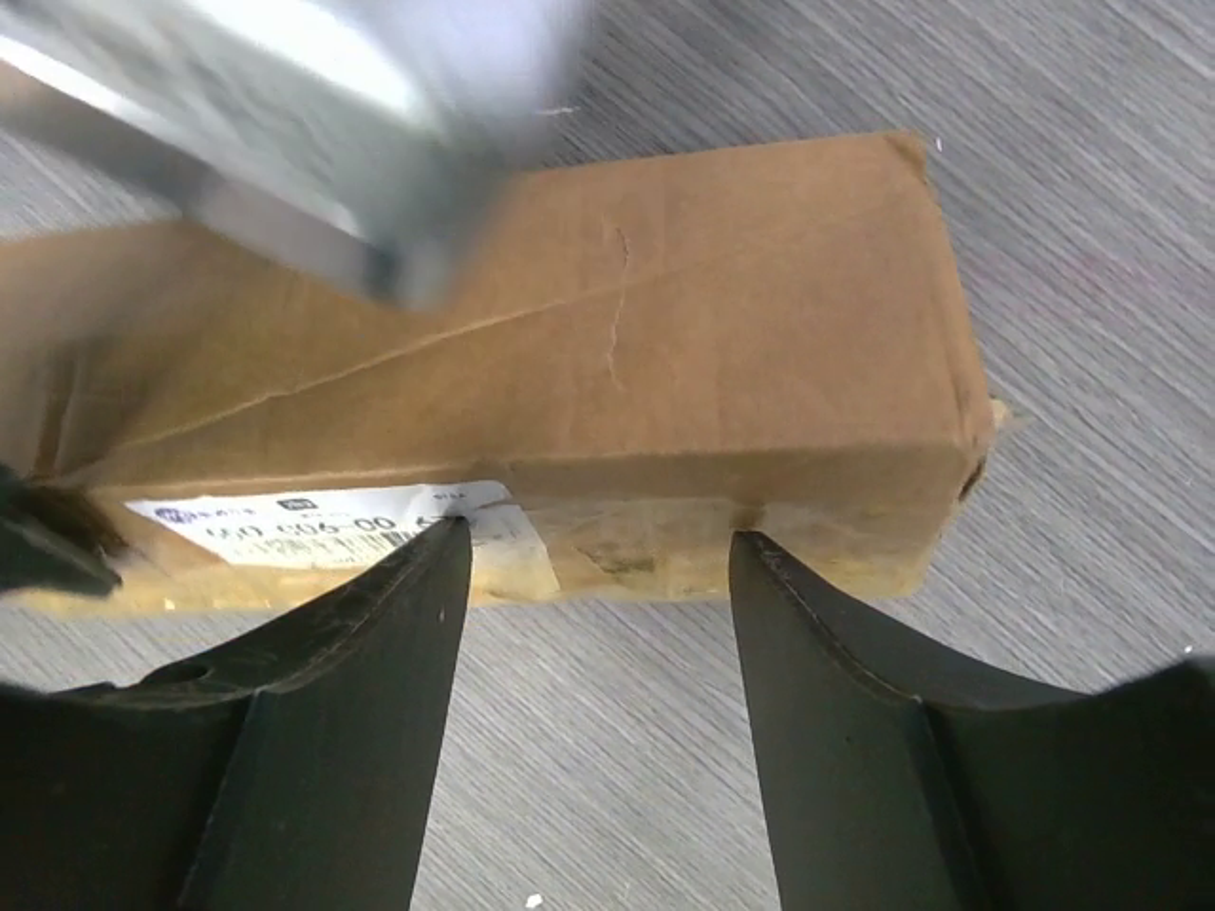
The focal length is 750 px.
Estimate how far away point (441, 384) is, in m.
0.13
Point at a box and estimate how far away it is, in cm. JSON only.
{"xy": [686, 350], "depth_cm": 13.2}
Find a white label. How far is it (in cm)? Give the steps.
Position in the image: (300, 530)
Edges: (127, 507), (538, 536)
Size in pixels = sqrt((538 - 127)^2 + (536 - 507)^2) = 412 px
Actual size ≈ 7.8 cm
Depth = focal length * actual size / size in pixels = 750 * 7.8 / 412 = 14.2 cm
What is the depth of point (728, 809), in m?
0.22
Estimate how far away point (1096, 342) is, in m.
0.20
